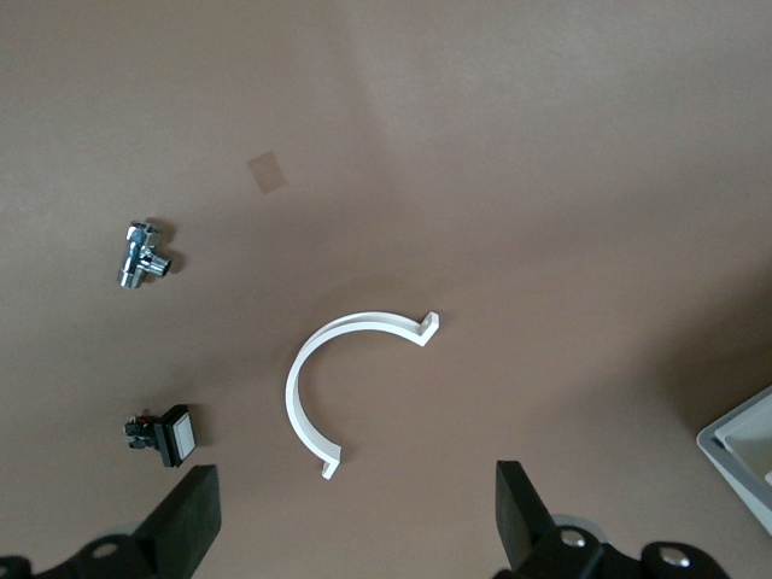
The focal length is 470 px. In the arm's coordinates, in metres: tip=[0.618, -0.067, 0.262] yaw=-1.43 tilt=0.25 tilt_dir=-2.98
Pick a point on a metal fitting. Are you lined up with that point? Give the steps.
Metal fitting: at (145, 253)
Where the gripper would land: (375, 266)
Offset right in the picture ~ -0.194 m
Offset up in the picture ~ 0.020 m
Picture right, in the arm's axes = (cos(yaw), sin(yaw)) = (cos(-1.43), sin(-1.43)) = (0.140, -0.990)
Picture up, in the arm's axes = (-sin(yaw), cos(yaw)) = (0.990, 0.140)
Move = offset right * picture right + offset up * picture up = -0.194 * (0.140, -0.990) + 0.020 * (0.990, 0.140) = (-0.007, 0.195) m
Target = tip + move = (0.618, -0.067) + (-0.007, 0.195) = (0.611, 0.128) m
Length of the move = sqrt((-0.007)**2 + 0.195**2) = 0.195 m
Lined up (within 0.02 m)? 0.195 >= 0.02, so no
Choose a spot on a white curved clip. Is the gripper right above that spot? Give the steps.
White curved clip: at (292, 381)
Where the gripper would land: (375, 266)
Offset right in the picture ~ -0.078 m
Offset up in the picture ~ -0.100 m
Picture right, in the arm's axes = (cos(yaw), sin(yaw)) = (cos(-1.43), sin(-1.43)) = (0.140, -0.990)
Picture up, in the arm's axes = (-sin(yaw), cos(yaw)) = (0.990, 0.140)
Move = offset right * picture right + offset up * picture up = -0.078 * (0.140, -0.990) + (-0.100) * (0.990, 0.140) = (-0.110, 0.063) m
Target = tip + move = (0.618, -0.067) + (-0.110, 0.063) = (0.508, -0.004) m
Length of the move = sqrt((-0.110)**2 + 0.063**2) = 0.127 m
Lined up (within 0.02 m)? 0.127 >= 0.02, so no
